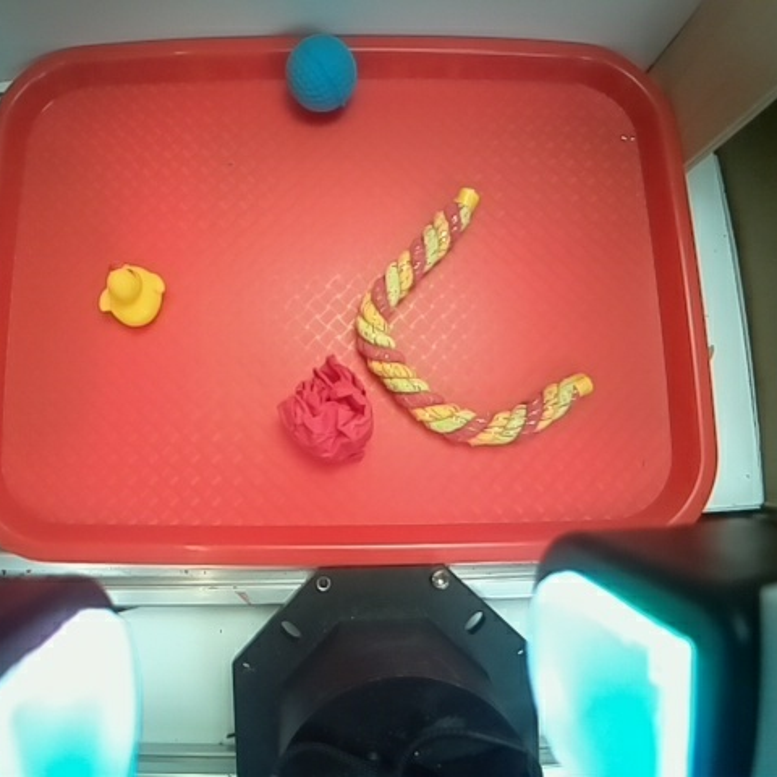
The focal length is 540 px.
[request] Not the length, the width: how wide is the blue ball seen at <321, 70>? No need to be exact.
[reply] approximately 4 centimeters
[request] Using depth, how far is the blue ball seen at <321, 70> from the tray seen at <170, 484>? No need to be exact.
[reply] approximately 25 centimeters
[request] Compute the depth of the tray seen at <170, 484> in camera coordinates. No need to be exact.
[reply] approximately 30 centimeters
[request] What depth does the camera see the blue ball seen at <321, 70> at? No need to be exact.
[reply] approximately 30 centimeters
